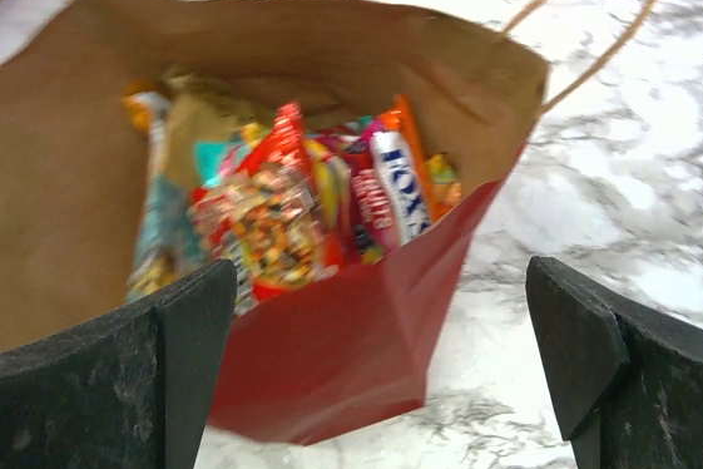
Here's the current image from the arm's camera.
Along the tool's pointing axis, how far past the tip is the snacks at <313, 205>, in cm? 8.7 cm
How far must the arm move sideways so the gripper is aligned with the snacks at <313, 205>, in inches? left: 1.5 in
